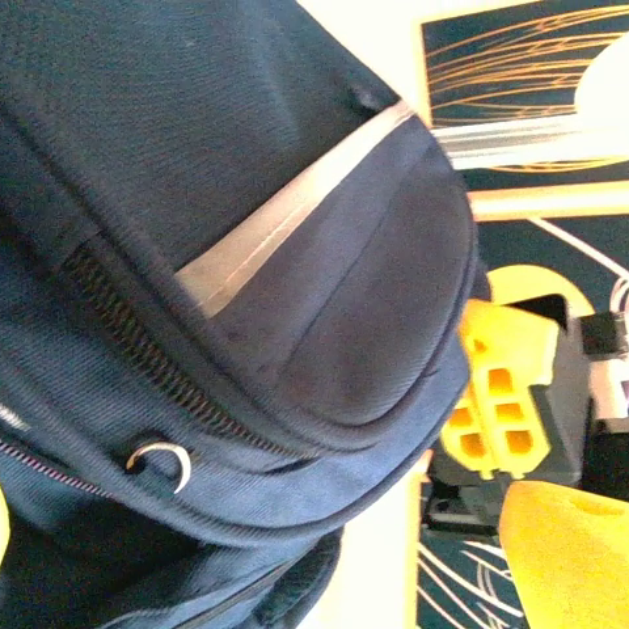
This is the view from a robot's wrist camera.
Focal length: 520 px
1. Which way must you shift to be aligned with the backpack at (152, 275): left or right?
Left.
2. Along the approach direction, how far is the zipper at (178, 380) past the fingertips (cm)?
Approx. 2.2cm.
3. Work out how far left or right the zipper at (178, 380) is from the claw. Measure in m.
0.015m left.
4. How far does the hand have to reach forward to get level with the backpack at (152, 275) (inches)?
Approx. 1.0in.
